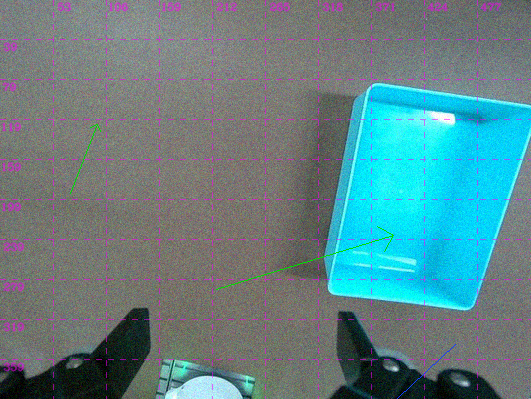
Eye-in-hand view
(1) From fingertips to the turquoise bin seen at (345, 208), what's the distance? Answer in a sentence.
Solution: The turquoise bin seen at (345, 208) sits 32.1 cm from the gripper's fingertips.
